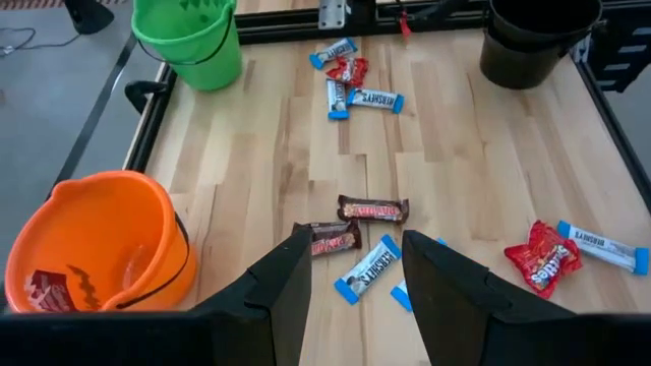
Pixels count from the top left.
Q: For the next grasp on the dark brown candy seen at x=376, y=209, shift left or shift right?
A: right
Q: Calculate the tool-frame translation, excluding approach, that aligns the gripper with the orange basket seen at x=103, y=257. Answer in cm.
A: 30.0 to the left, then 17.4 down
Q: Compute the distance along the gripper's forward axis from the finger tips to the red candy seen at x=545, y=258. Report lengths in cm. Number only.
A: 23.8
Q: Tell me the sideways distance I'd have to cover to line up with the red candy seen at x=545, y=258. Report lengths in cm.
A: 24.6 to the right
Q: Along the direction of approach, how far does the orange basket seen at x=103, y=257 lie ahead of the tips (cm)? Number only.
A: 26.4
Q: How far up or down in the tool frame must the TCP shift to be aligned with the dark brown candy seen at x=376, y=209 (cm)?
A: 12.4 down
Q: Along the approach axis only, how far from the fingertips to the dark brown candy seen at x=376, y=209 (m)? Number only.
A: 0.306
